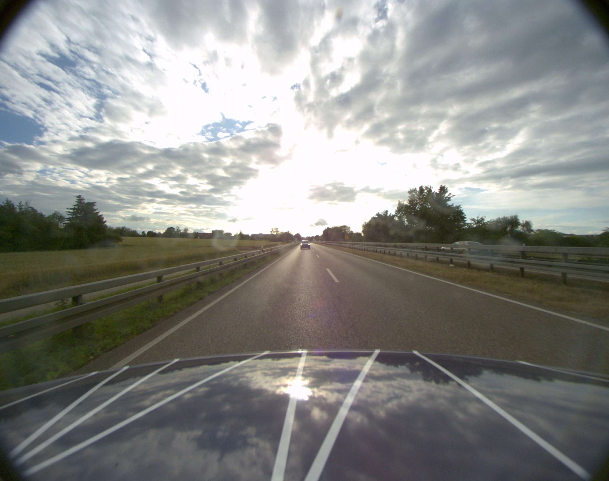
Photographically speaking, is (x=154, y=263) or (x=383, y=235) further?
(x=383, y=235)

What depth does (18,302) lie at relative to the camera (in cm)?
917

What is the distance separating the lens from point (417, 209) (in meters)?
40.6

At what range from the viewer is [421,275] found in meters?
9.48

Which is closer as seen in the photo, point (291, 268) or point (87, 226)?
point (291, 268)

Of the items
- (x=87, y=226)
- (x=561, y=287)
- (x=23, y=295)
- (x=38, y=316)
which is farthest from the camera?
(x=87, y=226)

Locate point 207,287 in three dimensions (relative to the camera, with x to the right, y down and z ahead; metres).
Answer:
(-3.89, 1.77, 8.51)

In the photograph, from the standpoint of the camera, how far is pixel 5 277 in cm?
995

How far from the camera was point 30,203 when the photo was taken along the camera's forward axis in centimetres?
2779

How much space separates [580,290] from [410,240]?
127 ft

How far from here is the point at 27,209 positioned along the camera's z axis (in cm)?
2770

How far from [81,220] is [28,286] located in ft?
126

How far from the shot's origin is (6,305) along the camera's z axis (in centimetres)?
882

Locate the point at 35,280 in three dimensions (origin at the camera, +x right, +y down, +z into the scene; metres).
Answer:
(-13.76, 1.90, 10.89)

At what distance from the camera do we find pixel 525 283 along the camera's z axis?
7.75 m

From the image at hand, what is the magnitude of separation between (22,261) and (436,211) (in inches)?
1787

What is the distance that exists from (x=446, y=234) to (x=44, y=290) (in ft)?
132

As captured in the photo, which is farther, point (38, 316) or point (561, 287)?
point (561, 287)

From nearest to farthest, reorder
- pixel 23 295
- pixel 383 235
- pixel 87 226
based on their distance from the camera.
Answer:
1. pixel 23 295
2. pixel 87 226
3. pixel 383 235

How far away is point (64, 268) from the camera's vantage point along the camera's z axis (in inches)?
492

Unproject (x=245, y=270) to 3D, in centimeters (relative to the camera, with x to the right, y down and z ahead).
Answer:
(-369, 167, 1302)

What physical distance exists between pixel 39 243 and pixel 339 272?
41.4 m

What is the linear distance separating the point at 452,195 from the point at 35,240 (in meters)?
59.8
